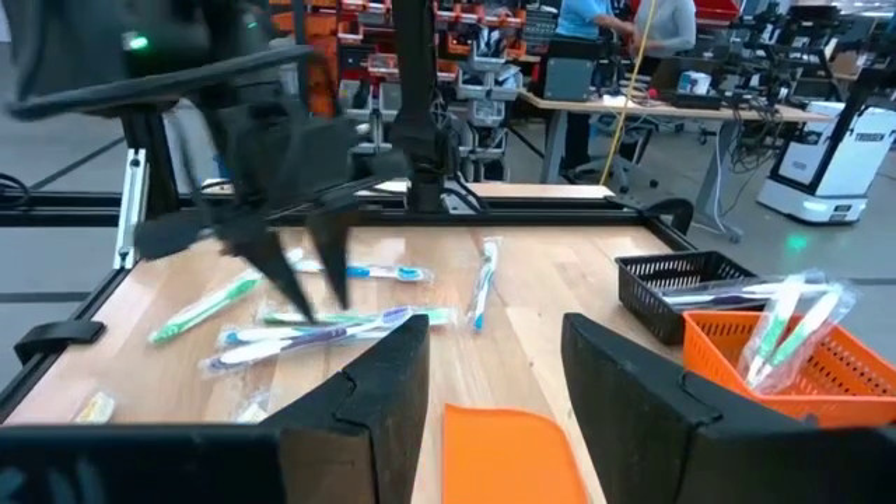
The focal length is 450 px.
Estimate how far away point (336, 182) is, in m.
0.294
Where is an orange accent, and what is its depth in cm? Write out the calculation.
Location: (508, 461)
Edges: (443, 454), (571, 454)
Span in the image = 571 - 443 = 128 px
Physical span ≈ 9.9 cm
Depth = focal length * physical span / span in the image = 450 * 9.9 / 128 = 34.8 cm
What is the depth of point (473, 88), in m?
2.149
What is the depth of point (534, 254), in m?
0.629
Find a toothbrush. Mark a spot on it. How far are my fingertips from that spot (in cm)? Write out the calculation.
Where the fingertips would meet: at (493, 331), depth ≈ 10.9 cm
Toothbrush: at (259, 350), depth ≈ 40.9 cm
Forward = object depth - fingertip depth = 40.9 - 10.9 = 30.0 cm
Right of the fingertips ≈ -18.3 cm
Down from the fingertips ≈ 6.9 cm
Total distance = sqrt(forward^2 + right^2 + down^2) = sqrt(30.0^2 + (-18.3)^2 + 6.9^2) = 35.8 cm
